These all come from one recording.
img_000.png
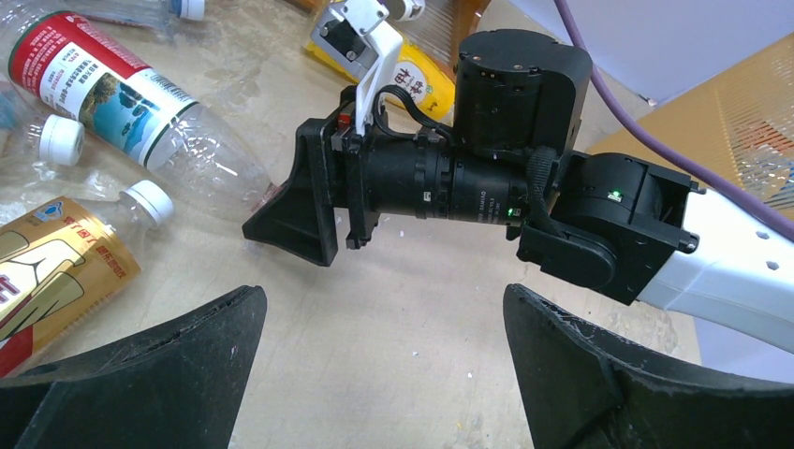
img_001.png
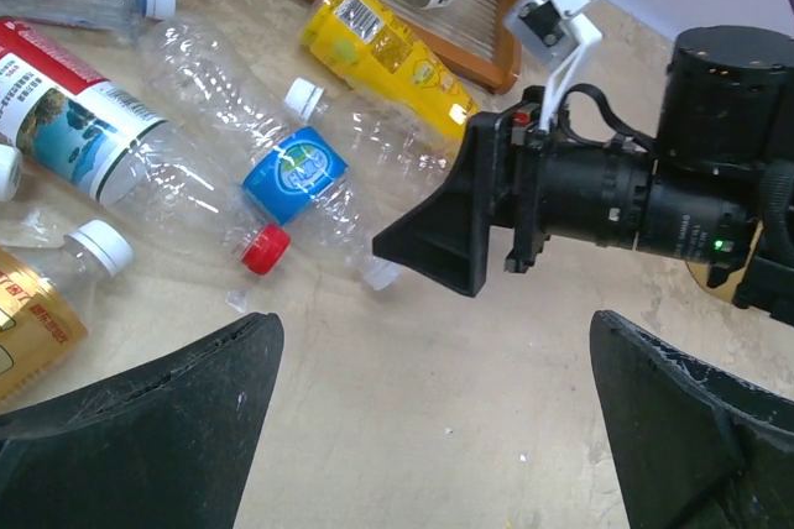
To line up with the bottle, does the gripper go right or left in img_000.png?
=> left
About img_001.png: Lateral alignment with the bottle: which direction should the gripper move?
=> left
